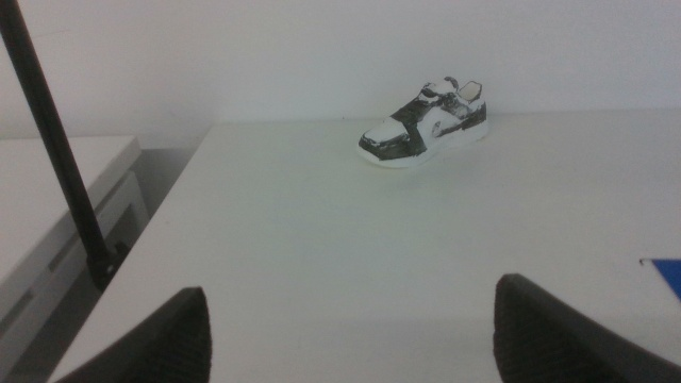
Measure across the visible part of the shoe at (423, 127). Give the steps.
Actual size ~ 6.7 cm
Edges: (412, 100), (435, 155)
Size in the image = sqrt((435 - 412)**2 + (155 - 100)**2) = 60 px
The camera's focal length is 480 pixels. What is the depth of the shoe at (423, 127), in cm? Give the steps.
Depth = focal length * actual size / size in the image = 480 * 6.7 / 60 = 53.6 cm
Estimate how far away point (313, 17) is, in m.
0.578
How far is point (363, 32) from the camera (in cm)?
58.5
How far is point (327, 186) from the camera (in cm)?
49.1
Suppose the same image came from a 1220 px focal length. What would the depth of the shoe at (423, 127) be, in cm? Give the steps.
Depth = focal length * actual size / size in the image = 1220 * 6.7 / 60 = 136.2 cm
